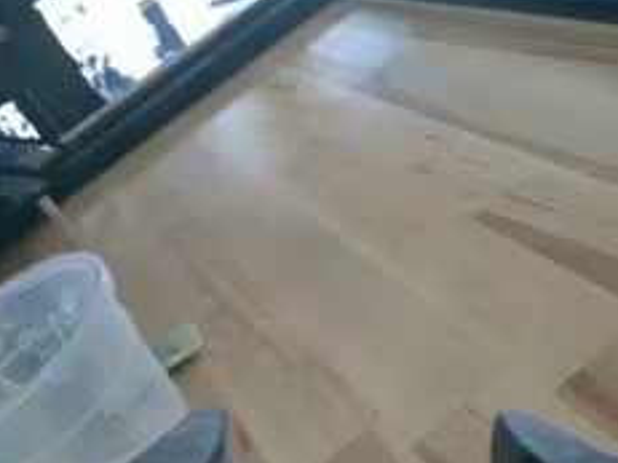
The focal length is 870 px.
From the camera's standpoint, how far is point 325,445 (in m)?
0.323

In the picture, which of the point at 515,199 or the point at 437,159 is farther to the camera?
the point at 437,159

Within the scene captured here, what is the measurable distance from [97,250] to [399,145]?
23.3 cm

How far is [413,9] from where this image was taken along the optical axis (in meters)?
0.639

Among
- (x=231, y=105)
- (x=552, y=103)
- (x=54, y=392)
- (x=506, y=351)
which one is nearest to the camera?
(x=54, y=392)

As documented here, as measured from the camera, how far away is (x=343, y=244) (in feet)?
1.413

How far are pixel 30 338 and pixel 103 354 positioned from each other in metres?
0.068

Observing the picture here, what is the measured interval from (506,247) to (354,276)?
0.074 meters

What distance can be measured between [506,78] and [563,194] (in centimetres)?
12.6

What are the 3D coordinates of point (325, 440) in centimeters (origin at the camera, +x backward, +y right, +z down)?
(-32.5, 0.6, 7.9)

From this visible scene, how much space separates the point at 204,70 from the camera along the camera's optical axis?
73.5 centimetres

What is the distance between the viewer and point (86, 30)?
119.3 centimetres

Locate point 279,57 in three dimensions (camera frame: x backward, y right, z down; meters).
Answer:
(-0.710, -0.024, -0.138)

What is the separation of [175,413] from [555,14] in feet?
1.066

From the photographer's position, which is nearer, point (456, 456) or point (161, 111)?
point (456, 456)

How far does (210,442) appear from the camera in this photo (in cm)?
9.4

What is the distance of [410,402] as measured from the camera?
0.318 m

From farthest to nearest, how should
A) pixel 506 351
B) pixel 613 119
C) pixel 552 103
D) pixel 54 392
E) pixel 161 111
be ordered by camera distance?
pixel 161 111, pixel 552 103, pixel 613 119, pixel 506 351, pixel 54 392

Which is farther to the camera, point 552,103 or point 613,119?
point 552,103

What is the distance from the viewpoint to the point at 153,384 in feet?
1.062

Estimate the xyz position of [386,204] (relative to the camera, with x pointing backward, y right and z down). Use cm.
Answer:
(-44.0, 3.8, -1.3)

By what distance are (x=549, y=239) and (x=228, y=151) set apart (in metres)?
0.308

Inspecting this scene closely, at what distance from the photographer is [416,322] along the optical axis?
35.2 centimetres
